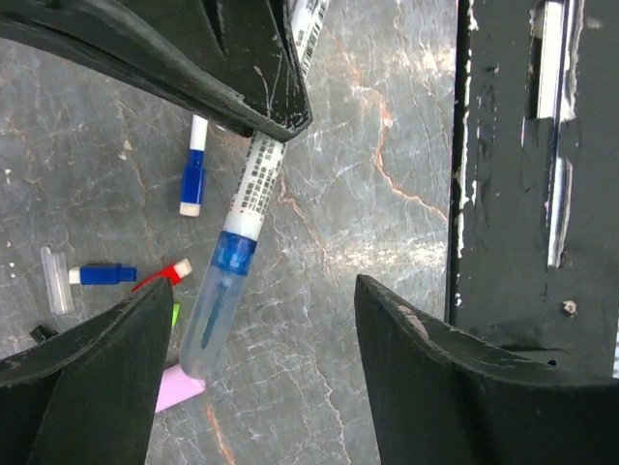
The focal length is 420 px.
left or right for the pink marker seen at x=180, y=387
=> left
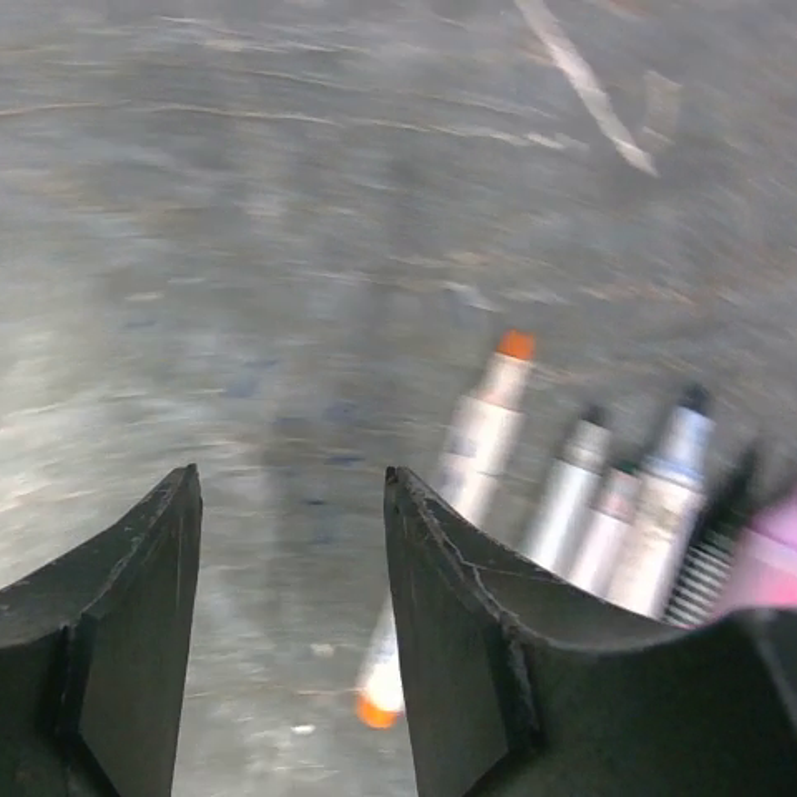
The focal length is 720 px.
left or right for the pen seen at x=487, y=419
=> right
